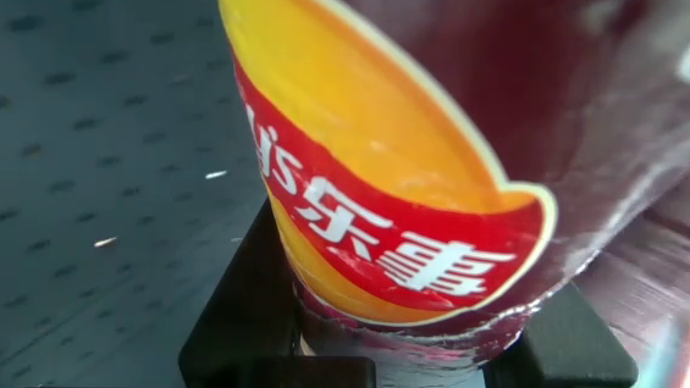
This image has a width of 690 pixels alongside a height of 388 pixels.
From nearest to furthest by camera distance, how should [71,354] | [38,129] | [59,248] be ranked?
[38,129], [59,248], [71,354]

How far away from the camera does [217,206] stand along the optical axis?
10.89 inches

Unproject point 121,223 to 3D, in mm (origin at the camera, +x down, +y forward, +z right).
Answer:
(17, 227, -126)

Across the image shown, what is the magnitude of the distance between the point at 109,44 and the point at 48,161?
0.061 metres

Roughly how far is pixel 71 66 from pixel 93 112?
0.023 metres

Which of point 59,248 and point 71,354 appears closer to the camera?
point 59,248

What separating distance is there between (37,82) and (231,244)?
17.4 cm

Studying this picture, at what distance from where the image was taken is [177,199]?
24.7 cm

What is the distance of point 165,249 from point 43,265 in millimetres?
66

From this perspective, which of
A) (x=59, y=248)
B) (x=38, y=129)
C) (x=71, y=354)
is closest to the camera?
(x=38, y=129)

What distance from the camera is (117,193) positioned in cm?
21.5

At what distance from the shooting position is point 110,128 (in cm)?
19.5

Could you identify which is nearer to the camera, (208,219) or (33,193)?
(33,193)

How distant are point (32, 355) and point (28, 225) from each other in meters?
0.093

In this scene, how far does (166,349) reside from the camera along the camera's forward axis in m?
0.318

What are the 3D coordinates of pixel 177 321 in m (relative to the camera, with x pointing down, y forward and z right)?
(0.098, 0.311, -0.129)

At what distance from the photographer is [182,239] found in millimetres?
268

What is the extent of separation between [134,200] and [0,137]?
0.229 ft

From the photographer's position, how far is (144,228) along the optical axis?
0.787ft

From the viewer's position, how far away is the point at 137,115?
0.658 feet

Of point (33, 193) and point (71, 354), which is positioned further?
point (71, 354)

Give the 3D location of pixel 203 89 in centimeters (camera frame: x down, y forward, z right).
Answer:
(-5.7, 21.9, -7.7)

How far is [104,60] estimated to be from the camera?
0.580 feet
